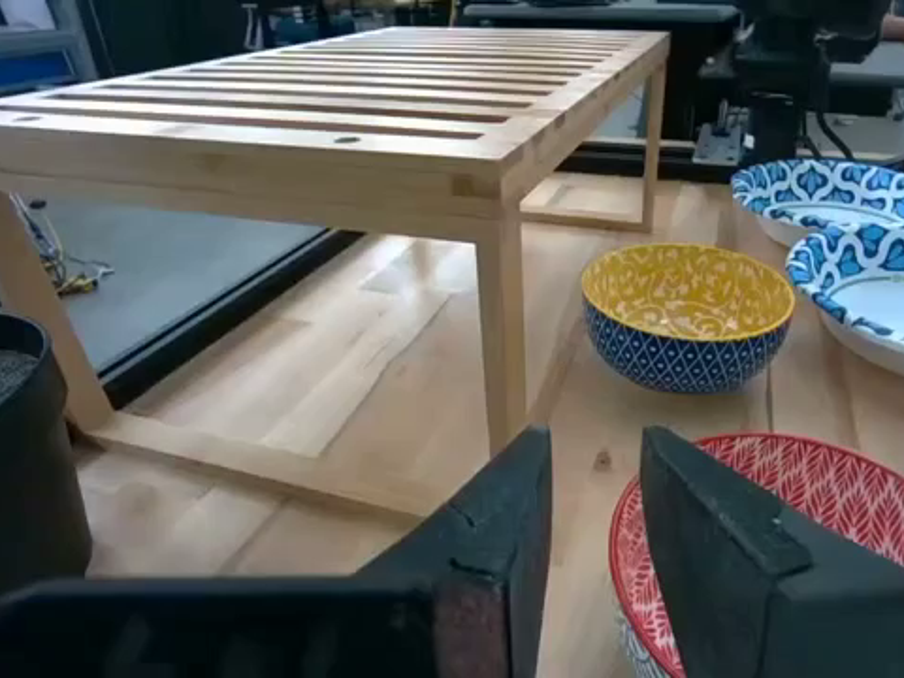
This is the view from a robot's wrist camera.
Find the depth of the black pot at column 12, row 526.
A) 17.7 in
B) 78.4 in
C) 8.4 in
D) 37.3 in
C)
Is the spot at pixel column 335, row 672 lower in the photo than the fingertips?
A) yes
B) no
A)
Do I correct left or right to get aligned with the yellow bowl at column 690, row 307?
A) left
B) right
B)
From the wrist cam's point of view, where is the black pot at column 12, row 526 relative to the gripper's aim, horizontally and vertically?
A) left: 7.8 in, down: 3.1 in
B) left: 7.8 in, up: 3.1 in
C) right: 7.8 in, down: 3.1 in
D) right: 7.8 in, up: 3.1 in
A)
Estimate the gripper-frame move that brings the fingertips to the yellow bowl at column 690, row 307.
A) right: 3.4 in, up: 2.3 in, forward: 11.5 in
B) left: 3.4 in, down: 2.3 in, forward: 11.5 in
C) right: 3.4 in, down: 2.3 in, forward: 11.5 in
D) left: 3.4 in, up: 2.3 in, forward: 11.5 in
C)
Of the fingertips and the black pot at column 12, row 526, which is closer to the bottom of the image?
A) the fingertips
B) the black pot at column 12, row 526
B)
